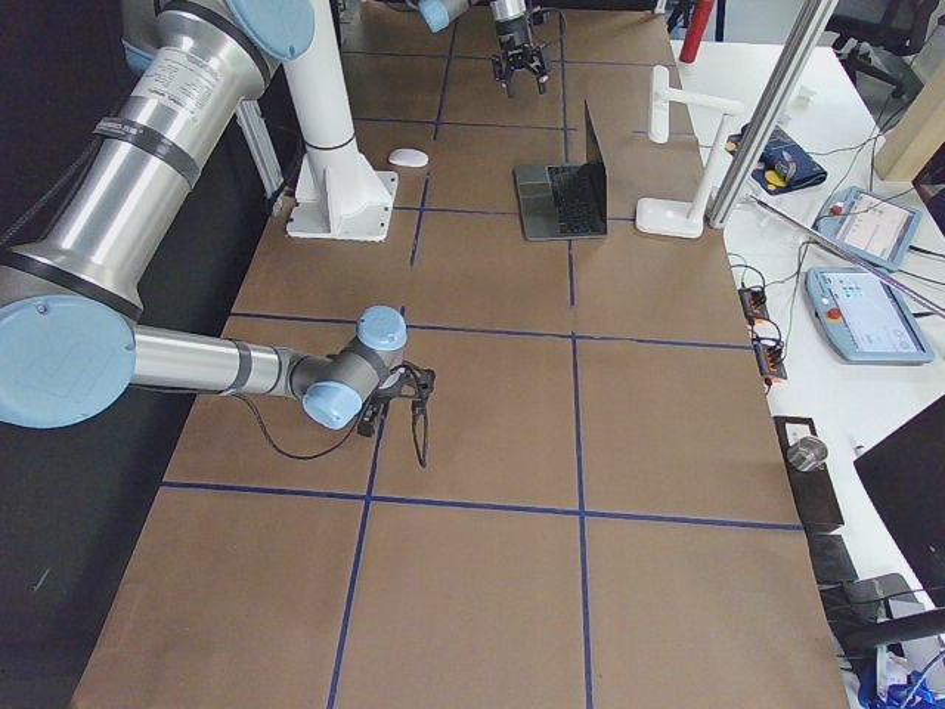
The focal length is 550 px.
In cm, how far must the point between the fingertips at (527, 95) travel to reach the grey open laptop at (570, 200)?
30.0
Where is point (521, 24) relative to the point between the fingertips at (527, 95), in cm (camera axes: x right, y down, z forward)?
-2.5, -10.5, -11.5
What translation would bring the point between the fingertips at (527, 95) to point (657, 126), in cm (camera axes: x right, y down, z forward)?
24.6, 15.9, -20.8
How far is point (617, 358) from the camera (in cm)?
120.3
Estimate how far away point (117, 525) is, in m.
1.073
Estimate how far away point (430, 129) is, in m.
1.693
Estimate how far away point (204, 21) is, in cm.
53.4
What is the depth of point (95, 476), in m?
0.990
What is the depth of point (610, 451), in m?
1.076
